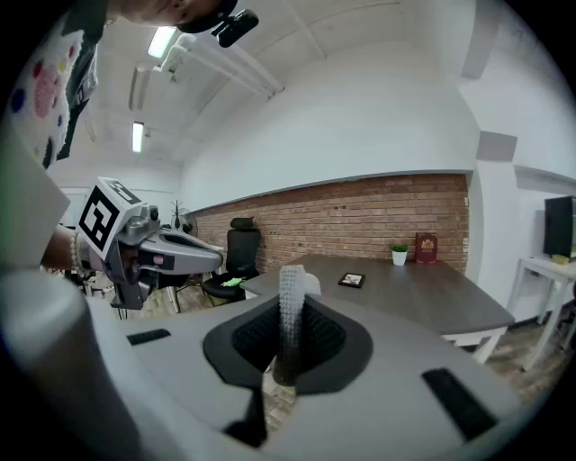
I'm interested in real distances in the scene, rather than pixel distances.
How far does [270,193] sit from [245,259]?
2.821 ft

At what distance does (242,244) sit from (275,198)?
713mm

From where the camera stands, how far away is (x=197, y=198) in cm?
283.2

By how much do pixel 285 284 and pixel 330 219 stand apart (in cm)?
119.9

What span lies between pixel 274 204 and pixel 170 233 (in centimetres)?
146.8

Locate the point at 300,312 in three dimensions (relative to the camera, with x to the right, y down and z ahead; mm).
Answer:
(6, 60, 84)

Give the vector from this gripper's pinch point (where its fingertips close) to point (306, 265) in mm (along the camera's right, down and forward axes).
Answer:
(115, 241, 889)

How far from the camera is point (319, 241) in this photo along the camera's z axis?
129.4 centimetres

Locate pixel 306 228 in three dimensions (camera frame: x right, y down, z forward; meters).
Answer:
(0.146, 0.022, 1.377)

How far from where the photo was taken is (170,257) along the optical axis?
132 mm

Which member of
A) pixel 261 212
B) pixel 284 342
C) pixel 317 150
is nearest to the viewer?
pixel 284 342

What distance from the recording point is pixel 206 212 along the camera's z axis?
280.0 cm

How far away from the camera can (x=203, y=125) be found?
2298mm

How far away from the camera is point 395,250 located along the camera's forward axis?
0.83 meters

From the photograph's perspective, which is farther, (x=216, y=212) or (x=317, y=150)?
(x=216, y=212)

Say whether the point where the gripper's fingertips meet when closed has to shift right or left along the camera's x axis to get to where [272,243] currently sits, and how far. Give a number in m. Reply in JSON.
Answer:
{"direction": "left", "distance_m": 0.237}

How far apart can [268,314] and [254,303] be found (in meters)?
0.01

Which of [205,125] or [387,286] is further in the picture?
[205,125]

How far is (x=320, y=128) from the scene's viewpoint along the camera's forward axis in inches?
42.82

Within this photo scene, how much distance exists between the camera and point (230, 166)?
1947mm

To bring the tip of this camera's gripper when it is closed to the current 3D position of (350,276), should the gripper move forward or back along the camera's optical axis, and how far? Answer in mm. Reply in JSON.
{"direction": "forward", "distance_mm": 598}

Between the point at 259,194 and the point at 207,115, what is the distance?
2299 millimetres

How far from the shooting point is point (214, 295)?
1176mm

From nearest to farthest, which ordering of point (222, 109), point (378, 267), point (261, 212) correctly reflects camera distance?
1. point (378, 267)
2. point (261, 212)
3. point (222, 109)

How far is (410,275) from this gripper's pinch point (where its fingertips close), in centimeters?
89.3

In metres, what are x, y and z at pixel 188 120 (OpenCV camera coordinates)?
(-2.211, -2.262, 2.034)
